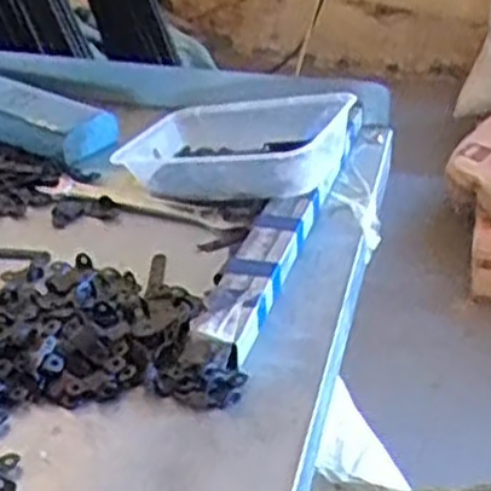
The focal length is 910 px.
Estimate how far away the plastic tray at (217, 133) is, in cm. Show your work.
Endpoints: (109, 160), (349, 136)
Physical span ~ 17.9 cm
Apparent span = sqrt((349 - 109)**2 + (160 - 136)**2) = 241 px
Depth = focal length * physical span / apparent span = 910 * 17.9 / 241 = 67.6 cm
